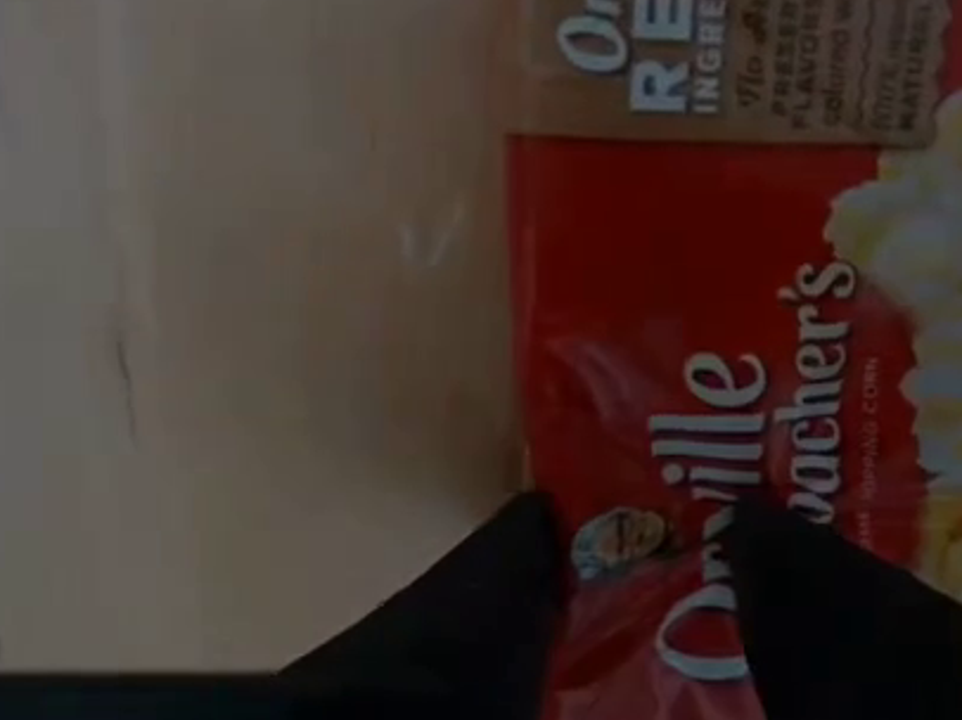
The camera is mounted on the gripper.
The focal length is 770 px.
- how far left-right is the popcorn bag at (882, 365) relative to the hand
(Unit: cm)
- Right by 2.8 cm
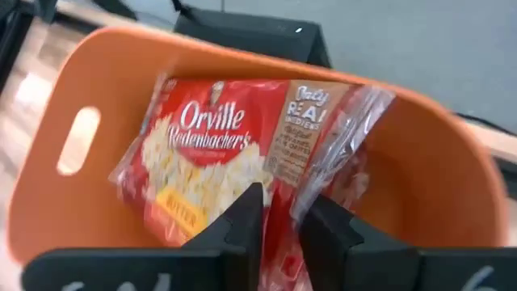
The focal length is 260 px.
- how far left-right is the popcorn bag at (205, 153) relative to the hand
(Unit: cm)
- Left by 4.0 cm
